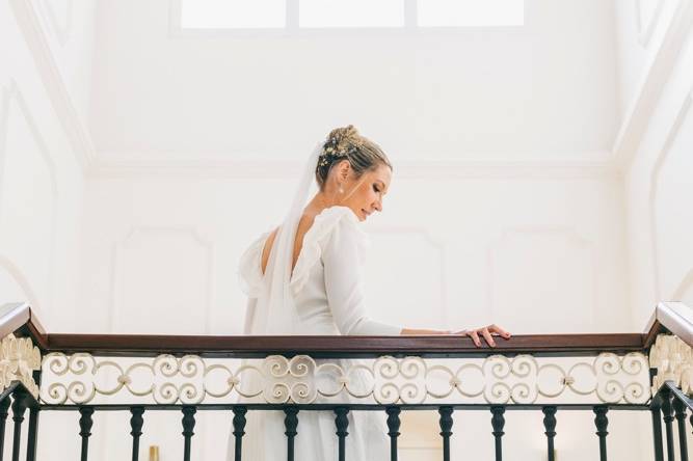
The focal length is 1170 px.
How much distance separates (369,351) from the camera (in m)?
3.24

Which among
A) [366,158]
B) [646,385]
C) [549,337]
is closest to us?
[549,337]

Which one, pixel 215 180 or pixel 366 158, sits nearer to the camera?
pixel 366 158

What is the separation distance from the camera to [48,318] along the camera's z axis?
22.1ft

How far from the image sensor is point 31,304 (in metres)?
6.32

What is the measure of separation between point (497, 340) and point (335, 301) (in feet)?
1.67

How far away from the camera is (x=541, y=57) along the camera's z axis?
798 cm

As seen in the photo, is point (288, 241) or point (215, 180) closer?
point (288, 241)

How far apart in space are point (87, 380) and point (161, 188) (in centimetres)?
138

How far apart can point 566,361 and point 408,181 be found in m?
1.57

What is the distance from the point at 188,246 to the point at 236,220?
0.36 meters

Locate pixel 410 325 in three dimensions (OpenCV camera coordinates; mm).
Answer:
(414, 611, 7535)

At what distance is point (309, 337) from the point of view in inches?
128

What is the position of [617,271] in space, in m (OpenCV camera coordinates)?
(1.77, 0.27, 7.67)

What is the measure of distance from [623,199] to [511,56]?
1.23 m

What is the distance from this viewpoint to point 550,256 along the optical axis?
7.72 meters

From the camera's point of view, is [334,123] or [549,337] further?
[334,123]

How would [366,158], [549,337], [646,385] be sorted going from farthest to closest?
[646,385], [366,158], [549,337]

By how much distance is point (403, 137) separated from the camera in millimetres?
7883

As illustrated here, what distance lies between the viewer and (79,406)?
3.30 m

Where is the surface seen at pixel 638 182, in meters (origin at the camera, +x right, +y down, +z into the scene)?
(1.81, -0.30, 7.28)

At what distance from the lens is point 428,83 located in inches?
314

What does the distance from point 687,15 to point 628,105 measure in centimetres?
179
